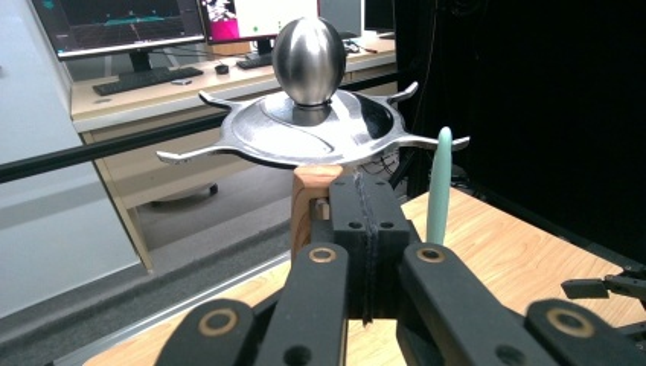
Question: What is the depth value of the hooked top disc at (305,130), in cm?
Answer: 13.8 cm

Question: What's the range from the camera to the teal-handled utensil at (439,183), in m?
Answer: 0.144 m

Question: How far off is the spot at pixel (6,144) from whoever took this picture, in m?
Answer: 1.035 m

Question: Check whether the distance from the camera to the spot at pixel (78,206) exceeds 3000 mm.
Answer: No

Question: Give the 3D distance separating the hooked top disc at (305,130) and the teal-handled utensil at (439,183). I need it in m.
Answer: 0.063 m

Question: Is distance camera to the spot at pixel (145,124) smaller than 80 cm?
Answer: No

